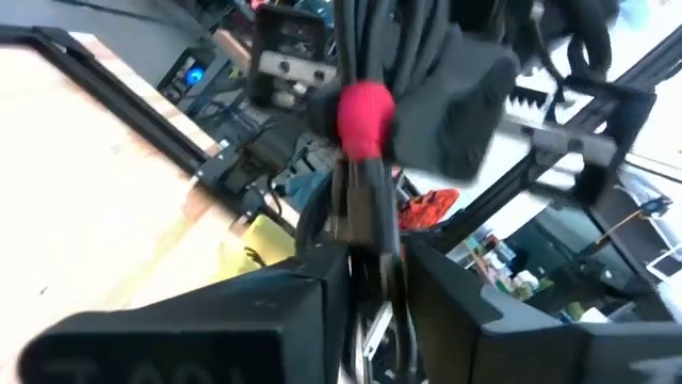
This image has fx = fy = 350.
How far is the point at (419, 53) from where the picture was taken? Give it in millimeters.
About 109mm.
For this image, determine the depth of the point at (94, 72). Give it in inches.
About 23.1in.
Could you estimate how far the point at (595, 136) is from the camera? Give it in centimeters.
About 15.6cm.
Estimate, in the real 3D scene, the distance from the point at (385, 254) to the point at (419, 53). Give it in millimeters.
About 64mm.
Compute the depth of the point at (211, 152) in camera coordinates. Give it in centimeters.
About 72.0cm.
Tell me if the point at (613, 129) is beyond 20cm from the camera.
Nope.
